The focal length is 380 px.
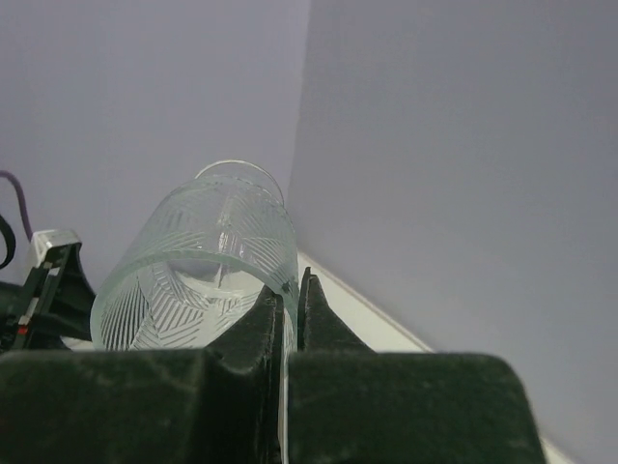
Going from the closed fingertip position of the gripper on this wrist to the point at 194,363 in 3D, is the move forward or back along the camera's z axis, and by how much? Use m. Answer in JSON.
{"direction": "back", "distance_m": 0.114}

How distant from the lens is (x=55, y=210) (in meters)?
0.57

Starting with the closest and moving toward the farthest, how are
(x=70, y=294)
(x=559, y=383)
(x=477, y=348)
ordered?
(x=70, y=294) → (x=559, y=383) → (x=477, y=348)

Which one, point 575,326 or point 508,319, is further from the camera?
point 508,319

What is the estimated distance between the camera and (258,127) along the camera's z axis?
767mm

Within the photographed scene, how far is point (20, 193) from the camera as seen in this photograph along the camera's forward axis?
52.3 cm

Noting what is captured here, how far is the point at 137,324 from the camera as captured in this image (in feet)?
0.47

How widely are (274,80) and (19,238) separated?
1.663 ft

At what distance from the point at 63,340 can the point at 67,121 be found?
0.32 meters

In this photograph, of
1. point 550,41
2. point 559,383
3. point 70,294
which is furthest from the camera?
point 559,383

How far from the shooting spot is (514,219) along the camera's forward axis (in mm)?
563

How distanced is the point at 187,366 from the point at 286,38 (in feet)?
2.55

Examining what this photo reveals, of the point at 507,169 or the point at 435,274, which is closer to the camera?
the point at 507,169

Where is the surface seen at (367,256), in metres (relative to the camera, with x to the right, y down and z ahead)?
(0.118, 0.048, 0.805)

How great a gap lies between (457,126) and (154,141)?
48.9 centimetres

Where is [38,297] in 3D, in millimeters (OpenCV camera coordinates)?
(-262, 60, 358)

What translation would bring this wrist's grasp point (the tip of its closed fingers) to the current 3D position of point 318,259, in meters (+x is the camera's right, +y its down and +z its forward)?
(0.022, 0.042, 0.779)

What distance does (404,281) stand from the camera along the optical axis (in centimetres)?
75.4

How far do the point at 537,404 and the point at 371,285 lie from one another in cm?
36.2

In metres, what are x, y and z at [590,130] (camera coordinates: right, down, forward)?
(0.345, -0.129, 0.464)

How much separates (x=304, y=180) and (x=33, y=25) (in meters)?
0.55

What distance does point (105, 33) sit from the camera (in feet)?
1.65

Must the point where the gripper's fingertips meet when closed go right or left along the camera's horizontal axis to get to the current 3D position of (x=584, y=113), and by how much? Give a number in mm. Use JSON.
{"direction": "right", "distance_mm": 343}

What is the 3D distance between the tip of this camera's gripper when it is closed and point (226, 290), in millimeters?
46

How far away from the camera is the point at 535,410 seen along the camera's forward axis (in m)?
0.63

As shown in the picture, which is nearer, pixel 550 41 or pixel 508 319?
pixel 550 41

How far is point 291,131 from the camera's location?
2.748ft
